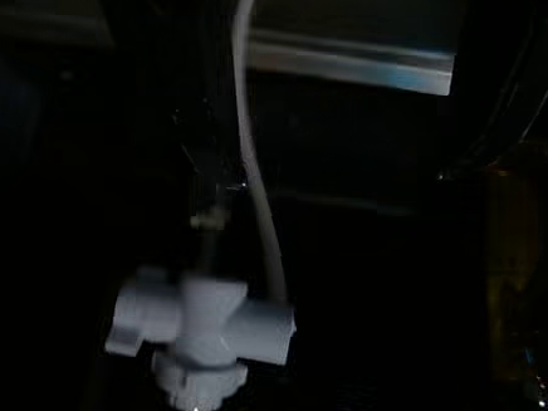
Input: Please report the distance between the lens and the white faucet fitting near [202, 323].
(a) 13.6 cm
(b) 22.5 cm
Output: (b) 22.5 cm
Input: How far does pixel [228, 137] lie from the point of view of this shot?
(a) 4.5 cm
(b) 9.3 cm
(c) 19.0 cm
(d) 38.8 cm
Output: (b) 9.3 cm
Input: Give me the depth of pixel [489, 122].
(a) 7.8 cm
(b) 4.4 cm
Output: (a) 7.8 cm
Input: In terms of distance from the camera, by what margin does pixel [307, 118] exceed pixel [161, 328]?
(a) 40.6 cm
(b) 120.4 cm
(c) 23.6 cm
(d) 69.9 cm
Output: (c) 23.6 cm
